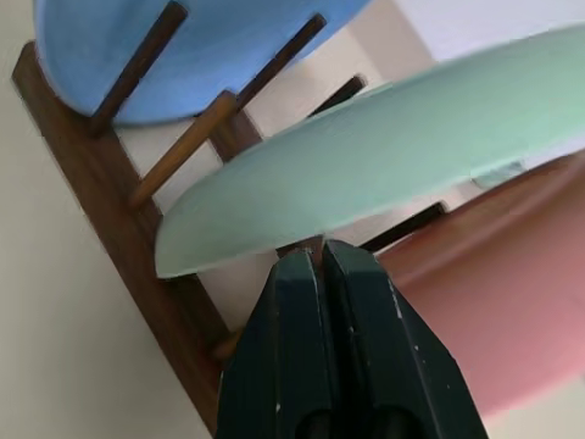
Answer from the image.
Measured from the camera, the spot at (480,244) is 12.4 cm away.
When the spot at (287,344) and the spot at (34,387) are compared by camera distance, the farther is the spot at (34,387).
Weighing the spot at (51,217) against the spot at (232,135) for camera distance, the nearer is the spot at (51,217).
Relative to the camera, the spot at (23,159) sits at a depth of 21.2 cm.
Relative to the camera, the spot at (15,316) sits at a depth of 17.7 cm.
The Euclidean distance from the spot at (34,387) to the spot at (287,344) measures 14.8 cm.
